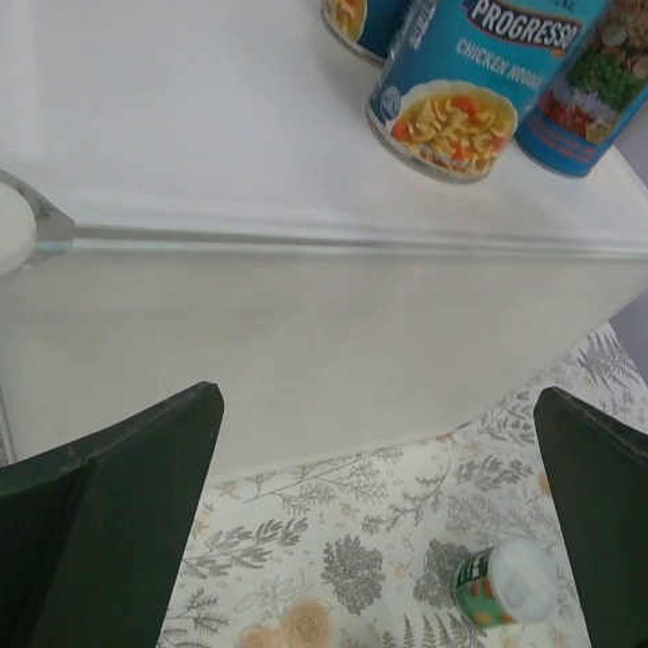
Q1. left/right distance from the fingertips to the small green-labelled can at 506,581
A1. The sideways correction needed to align the end effector with the small green-labelled can at 506,581 is 10.5 centimetres right.

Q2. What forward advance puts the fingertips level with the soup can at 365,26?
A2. Projected onto the approach axis, the distance from the fingertips to the soup can at 365,26 comes to 27.3 centimetres.

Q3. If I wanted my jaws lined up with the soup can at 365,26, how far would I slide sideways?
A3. The side-to-side move that centers the gripper on the soup can at 365,26 is 0.8 centimetres left.

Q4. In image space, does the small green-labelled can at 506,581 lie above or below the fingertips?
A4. In the picture, the small green-labelled can at 506,581 is below the fingertips.

